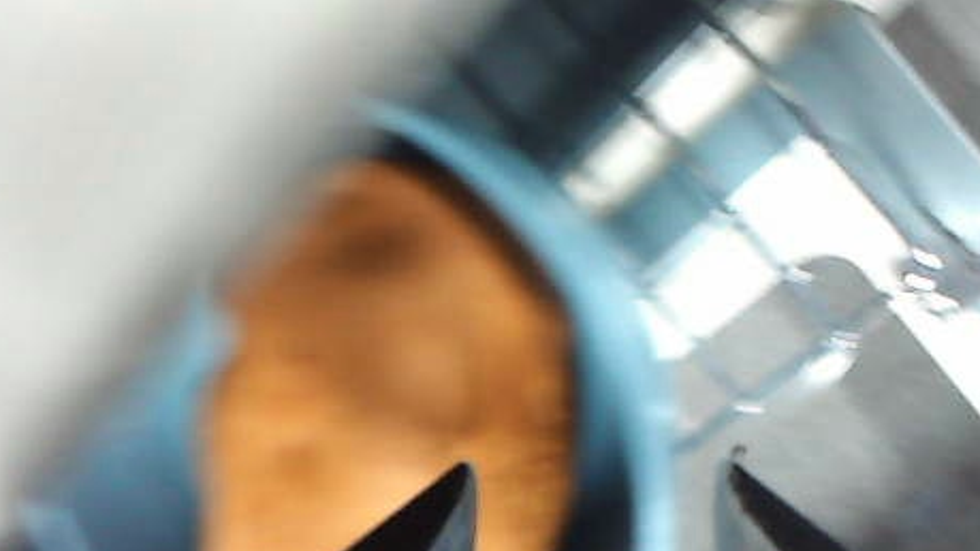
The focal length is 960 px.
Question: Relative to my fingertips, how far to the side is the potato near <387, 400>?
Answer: left 1.3 inches

